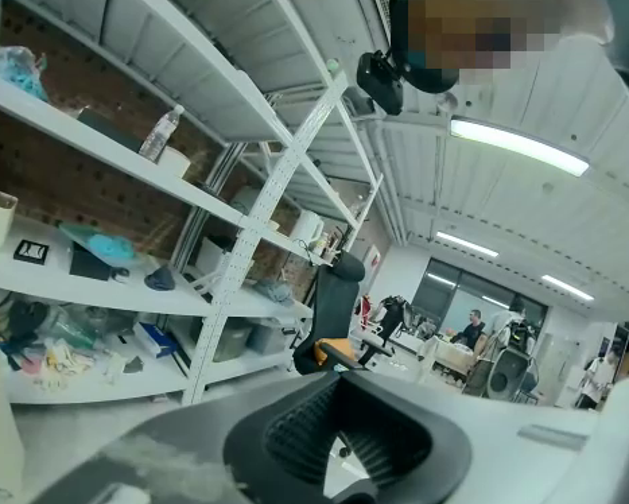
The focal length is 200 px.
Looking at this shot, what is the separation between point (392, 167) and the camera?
288.0 cm

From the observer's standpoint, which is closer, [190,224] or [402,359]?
[190,224]

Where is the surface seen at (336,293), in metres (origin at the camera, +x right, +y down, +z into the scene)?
(0.135, 0.260, 1.254)

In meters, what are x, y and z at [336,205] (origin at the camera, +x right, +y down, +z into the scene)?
(0.142, -0.315, 1.348)

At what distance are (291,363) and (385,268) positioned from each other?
12.721 feet

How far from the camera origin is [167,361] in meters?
0.841

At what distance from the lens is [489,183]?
198.4cm

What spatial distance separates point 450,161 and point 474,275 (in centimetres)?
346.4

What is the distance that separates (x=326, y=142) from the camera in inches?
57.17

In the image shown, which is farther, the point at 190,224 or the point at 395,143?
the point at 395,143

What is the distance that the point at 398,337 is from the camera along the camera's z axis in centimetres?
441.9

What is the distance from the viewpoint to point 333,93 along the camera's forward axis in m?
0.939

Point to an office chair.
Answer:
(336, 302)

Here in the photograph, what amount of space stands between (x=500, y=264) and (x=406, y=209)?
2.733 meters

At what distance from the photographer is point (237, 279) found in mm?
893

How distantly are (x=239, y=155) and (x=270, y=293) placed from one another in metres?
0.946

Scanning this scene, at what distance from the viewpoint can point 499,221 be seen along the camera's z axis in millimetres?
2448
